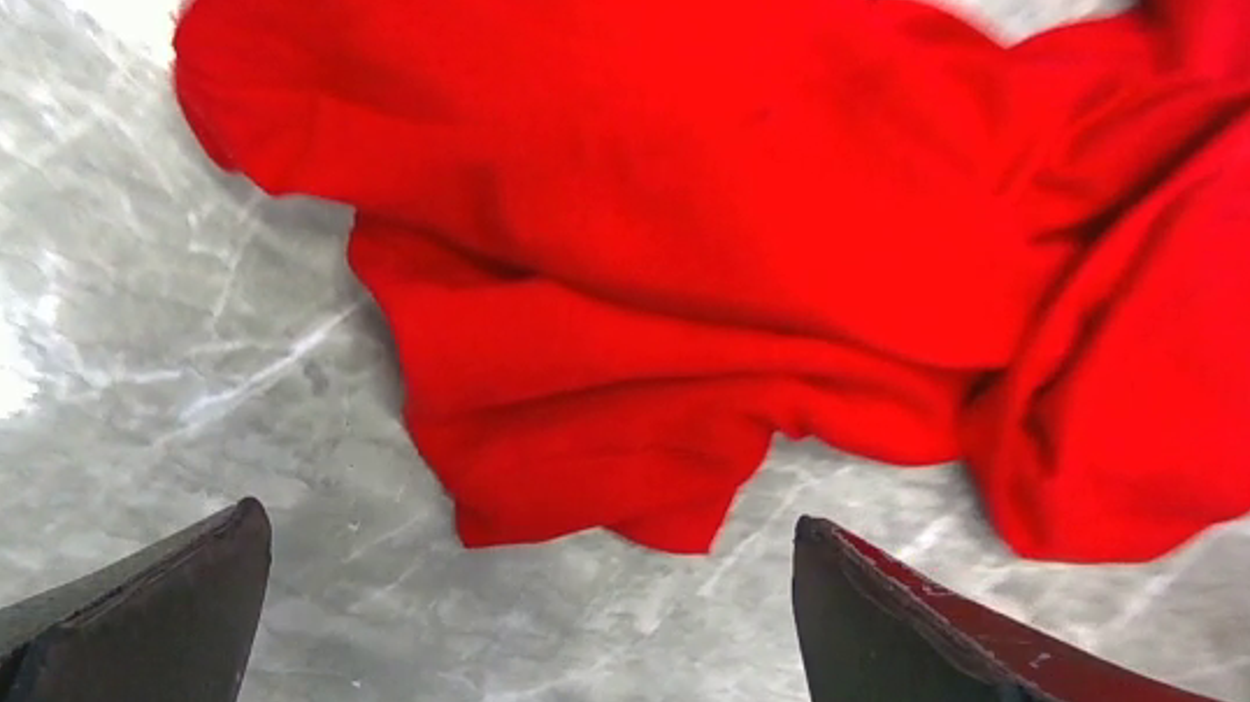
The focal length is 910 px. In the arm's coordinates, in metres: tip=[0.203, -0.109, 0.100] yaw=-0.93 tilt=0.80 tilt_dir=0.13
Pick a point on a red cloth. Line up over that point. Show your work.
Red cloth: at (698, 198)
Where the gripper would land: (379, 424)
Error right in the picture ≈ 0.060 m
Error up in the picture ≈ 0.056 m
Picture right, in the arm's axes = (cos(yaw), sin(yaw)) = (cos(-0.93), sin(-0.93)) = (0.598, -0.802)
Picture up, in the arm's axes = (-sin(yaw), cos(yaw)) = (0.802, 0.598)
Move = error right × picture right + error up × picture up = 0.060 × (0.598, -0.802) + 0.056 × (0.802, 0.598) = (0.081, -0.015) m
Goal = tip + move = (0.203, -0.109) + (0.081, -0.015) = (0.284, -0.124) m
Length of the move = √(0.081² + (-0.015)²) = 0.082 m
Already lined up (within 0.02 m)? 0.082 ≥ 0.02, so no
